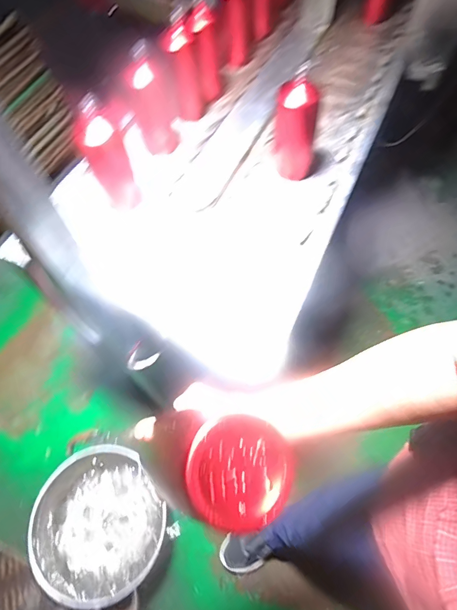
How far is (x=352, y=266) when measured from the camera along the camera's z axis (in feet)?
4.705

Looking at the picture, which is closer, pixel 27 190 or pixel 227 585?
pixel 27 190

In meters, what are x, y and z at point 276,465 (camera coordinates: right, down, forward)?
(0.032, 0.105, 0.248)

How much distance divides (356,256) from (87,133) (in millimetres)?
1120

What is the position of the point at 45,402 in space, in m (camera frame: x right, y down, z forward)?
(-0.616, 0.329, 1.274)

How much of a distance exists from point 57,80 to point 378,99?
125.3 centimetres

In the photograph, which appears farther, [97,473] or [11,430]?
[11,430]

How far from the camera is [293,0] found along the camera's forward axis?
1080mm

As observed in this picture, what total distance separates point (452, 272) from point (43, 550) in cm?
153.5

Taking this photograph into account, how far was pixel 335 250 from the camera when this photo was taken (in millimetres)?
1420

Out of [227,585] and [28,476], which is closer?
[227,585]

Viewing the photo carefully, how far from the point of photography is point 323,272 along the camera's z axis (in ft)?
4.527

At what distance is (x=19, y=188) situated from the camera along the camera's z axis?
0.370m

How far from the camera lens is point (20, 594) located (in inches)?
36.42

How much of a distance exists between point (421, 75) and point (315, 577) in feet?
4.556

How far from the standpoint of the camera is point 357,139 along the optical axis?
820 millimetres

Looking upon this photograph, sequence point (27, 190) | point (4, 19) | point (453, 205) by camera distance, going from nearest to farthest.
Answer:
1. point (27, 190)
2. point (4, 19)
3. point (453, 205)

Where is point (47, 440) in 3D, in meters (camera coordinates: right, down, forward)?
(-0.572, 0.428, 1.196)

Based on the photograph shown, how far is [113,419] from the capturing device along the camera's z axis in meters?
1.255

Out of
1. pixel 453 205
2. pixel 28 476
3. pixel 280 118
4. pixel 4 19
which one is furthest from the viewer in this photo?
pixel 453 205

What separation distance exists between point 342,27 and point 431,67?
266 millimetres

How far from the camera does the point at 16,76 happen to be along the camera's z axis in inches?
54.97

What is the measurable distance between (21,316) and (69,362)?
326 mm
